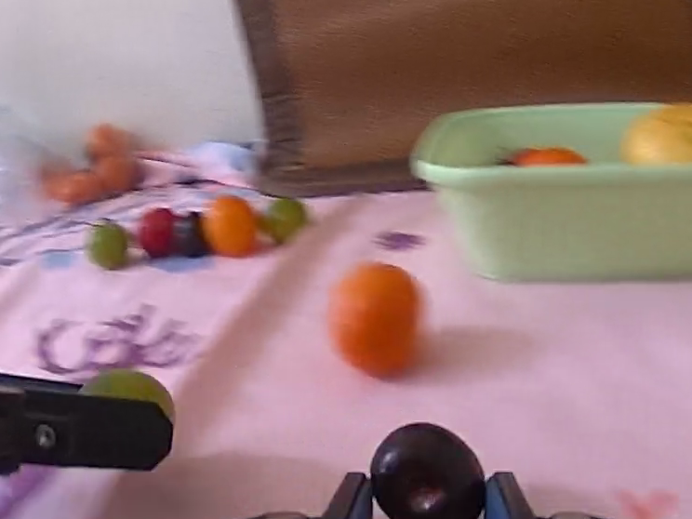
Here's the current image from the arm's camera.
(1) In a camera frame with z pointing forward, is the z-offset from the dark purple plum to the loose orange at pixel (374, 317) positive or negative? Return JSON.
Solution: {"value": "positive"}
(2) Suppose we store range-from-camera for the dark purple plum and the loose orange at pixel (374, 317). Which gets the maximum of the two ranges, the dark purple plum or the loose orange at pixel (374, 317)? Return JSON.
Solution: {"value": "the loose orange"}
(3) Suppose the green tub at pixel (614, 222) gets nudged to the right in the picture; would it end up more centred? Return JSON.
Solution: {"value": "no"}
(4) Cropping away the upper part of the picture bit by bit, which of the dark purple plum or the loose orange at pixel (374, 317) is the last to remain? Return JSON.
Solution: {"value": "the dark purple plum"}
